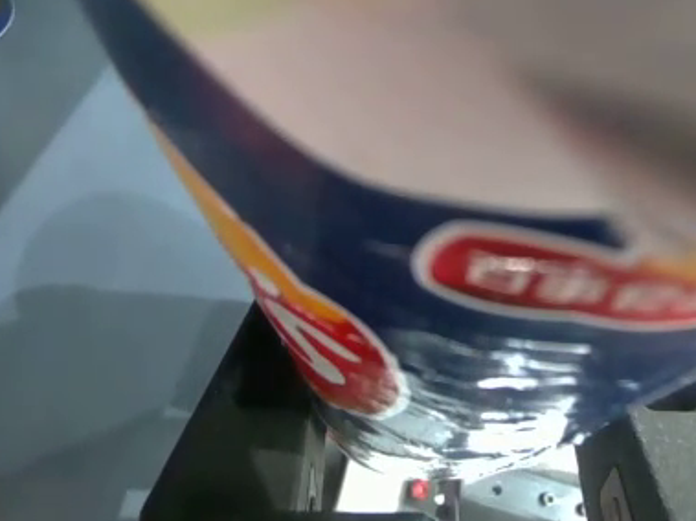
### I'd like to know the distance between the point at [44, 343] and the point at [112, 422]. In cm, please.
3.9 cm

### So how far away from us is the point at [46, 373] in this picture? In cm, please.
22.4 cm

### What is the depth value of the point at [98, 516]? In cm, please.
20.6 cm

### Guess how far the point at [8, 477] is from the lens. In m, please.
0.205 m

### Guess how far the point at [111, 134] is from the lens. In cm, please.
27.9 cm

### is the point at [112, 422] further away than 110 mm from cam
Yes

